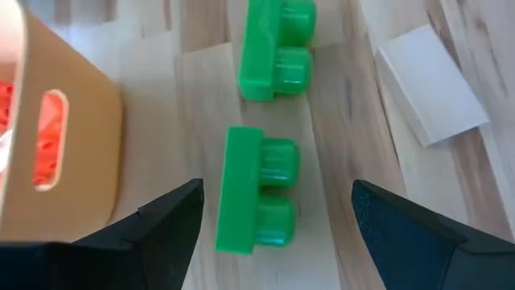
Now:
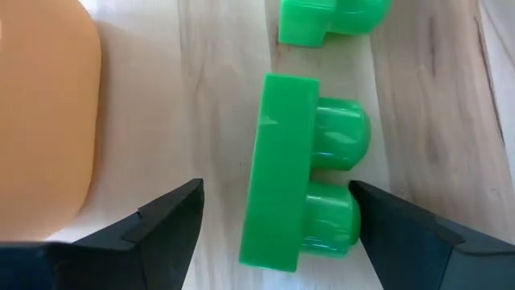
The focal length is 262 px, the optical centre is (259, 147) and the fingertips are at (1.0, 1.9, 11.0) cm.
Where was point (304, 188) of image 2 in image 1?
[255, 200]
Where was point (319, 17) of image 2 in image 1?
[262, 88]
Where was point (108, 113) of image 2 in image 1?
[127, 148]
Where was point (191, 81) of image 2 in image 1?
[185, 126]
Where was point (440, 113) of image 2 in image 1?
[356, 142]
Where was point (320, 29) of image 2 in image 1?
[267, 93]
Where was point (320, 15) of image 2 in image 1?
[263, 87]
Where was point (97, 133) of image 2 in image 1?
[120, 162]
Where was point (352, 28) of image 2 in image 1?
[291, 90]
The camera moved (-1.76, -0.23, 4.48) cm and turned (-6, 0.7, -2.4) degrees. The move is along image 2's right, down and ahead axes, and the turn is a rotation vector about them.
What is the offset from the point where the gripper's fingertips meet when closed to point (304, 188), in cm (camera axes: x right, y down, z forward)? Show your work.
Same point in image 1: (255, 200)
Lens distortion: small
Corrected for the turn = (255, 200) rotated by (6, -0.7, 2.4) degrees = (250, 172)
Shift in x = 250 - 304 = -54 px
Pixels from centre = 250 - 259 = -9 px
Depth = (focal length * move right - pixels from centre * move ahead) / shift = (262 * (-1.76) - (-9) * 4.48) / (-54) = (-461.12 - (-40.32)) / (-54) = -420.8 / (-54) = 7.8 cm
Right of the camera = (x - centre x) * depth / focal length = (304 - 259) * 7.8 / 262 = 1.3 cm
Down from the camera = (y - centre y) * depth / focal length = (188 - 147) * 7.8 / 262 = 1.2 cm
Offset = (right, down, depth) - fingertips = (1.3, 1.2, 7.8) - (1.0, 1.9, 11.0) = (0.3, -0.7, -3.2) cm
Between the fingers? maybe
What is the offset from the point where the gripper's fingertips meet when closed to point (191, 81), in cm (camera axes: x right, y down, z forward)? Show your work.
Same point in image 1: (185, 126)
Lens distortion: small
Corrected for the turn = (185, 126) rotated by (6, -0.7, 2.4) degrees = (182, 95)
Shift in y = 95 - 81 = 14 px
Pixels from centre = 95 - 147 = -52 px
Depth = (focal length * move down - pixels from centre * move ahead) / shift = (262 * (-0.23) - (-52) * 4.48) / 14 = (-60.26 - (-232.96)) / 14 = 172.7 / 14 = 12.3 cm
Right of the camera = (x - centre x) * depth / focal length = (191 - 259) * 12.3 / 262 = -3.2 cm
Down from the camera = (y - centre y) * depth / focal length = (81 - 147) * 12.3 / 262 = -3.1 cm
Offset = (right, down, depth) - fingertips = (-3.2, -3.1, 12.3) - (1.0, 1.9, 11.0) = (-4.2, -5.0, 1.3) cm
Between the fingers? no
